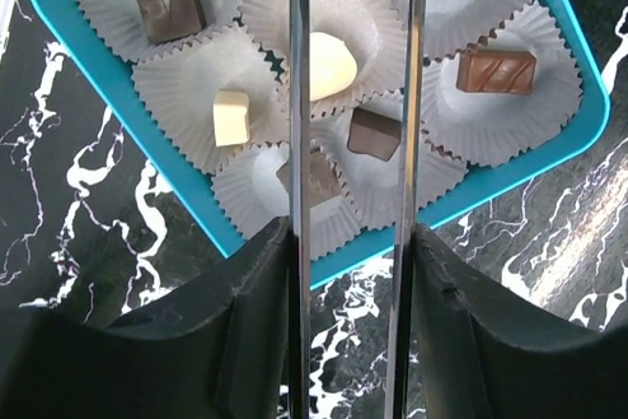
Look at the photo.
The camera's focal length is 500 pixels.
**Question:** When shrinking the frame from the left edge only, which survives the crop longest, the dark cube at (169, 7) or the marbled brown bar at (497, 70)?
A) the dark cube
B) the marbled brown bar
**Answer:** B)

**Question:** If this photo were rotated 90 degrees clockwise, would the paper cup at (484, 133) be above or below the cream round at (329, 65)?
A) below
B) above
**Answer:** A)

**Question:** If the white cube at (232, 117) and the marbled brown bar at (497, 70) traded places, would the white cube at (232, 117) end up to the left or right of the marbled brown bar at (497, 70)?
A) left
B) right
**Answer:** B)

